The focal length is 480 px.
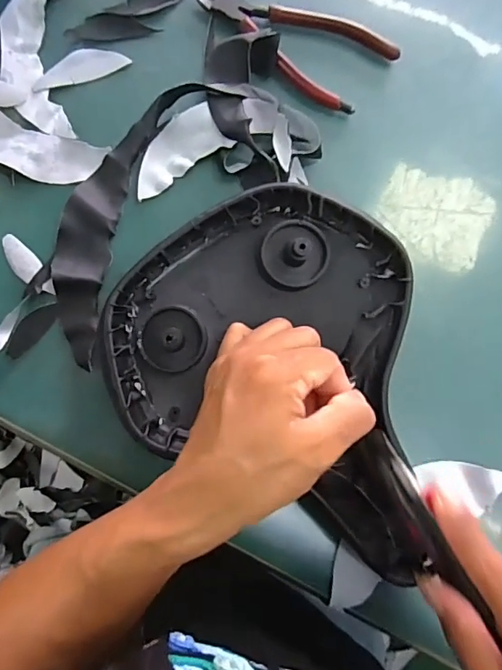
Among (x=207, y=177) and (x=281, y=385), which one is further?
(x=207, y=177)

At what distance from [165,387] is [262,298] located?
0.081 metres

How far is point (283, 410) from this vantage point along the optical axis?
0.227 meters

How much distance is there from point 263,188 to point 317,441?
0.155 meters

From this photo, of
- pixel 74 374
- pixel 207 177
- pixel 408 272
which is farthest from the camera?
pixel 207 177

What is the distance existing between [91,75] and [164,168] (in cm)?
9.7

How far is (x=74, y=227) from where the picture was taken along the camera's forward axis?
322mm

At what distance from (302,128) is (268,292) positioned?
0.136m

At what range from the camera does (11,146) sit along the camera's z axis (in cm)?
32.2

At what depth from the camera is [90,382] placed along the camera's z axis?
31.7 cm

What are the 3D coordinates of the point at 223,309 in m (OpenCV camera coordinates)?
(-0.019, -0.017, 0.300)

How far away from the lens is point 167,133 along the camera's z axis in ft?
1.107

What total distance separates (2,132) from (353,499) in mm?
350

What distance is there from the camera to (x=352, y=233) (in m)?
0.292

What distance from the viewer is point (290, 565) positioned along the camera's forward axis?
33.3 cm

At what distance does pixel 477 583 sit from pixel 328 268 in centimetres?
17.0

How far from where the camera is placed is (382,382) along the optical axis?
0.287m

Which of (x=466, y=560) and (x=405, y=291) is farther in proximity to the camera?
(x=405, y=291)

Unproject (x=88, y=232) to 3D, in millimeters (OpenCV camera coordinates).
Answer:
(-119, -75, 326)

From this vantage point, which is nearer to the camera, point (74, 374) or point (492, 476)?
point (74, 374)

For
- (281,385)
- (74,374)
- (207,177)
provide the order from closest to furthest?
1. (281,385)
2. (74,374)
3. (207,177)

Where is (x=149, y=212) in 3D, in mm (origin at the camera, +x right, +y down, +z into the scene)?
(-77, -92, 341)

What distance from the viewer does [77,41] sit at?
1.125ft
